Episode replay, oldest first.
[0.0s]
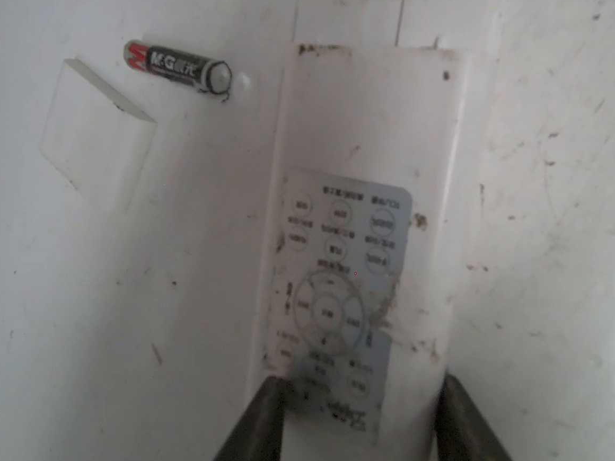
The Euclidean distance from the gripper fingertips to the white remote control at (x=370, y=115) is 0.068m.
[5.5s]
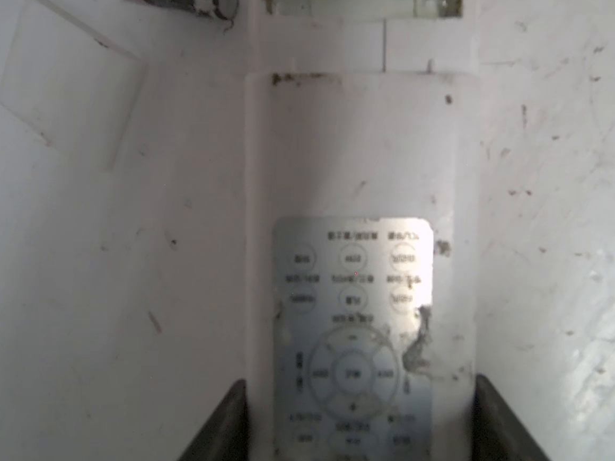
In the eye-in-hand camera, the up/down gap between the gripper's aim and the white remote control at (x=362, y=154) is 0.059m up.
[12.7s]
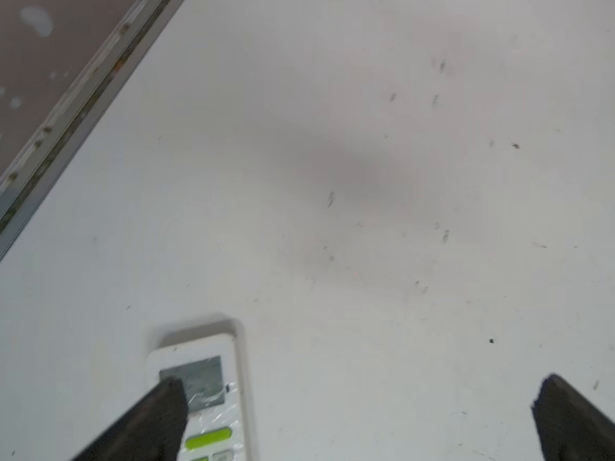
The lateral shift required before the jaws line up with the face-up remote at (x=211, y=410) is 0.091m left.
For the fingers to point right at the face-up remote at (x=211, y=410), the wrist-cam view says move down.
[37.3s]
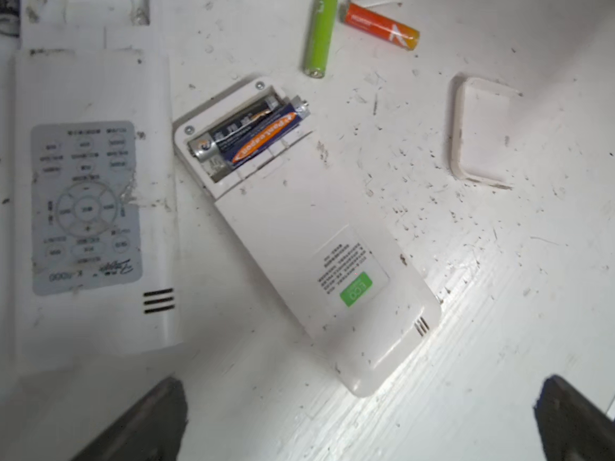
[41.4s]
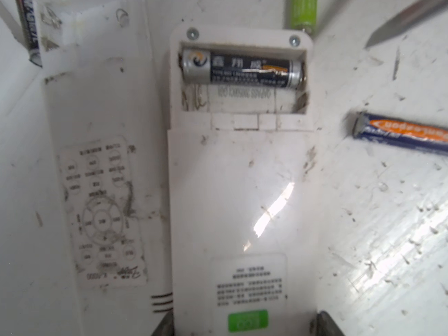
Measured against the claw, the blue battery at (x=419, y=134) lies right.
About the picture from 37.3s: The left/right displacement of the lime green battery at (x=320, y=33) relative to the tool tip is 0.018m left.
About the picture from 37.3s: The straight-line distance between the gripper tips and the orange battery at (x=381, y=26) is 0.165m.
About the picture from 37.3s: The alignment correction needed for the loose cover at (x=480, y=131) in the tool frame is 0.072m right and 0.023m up.
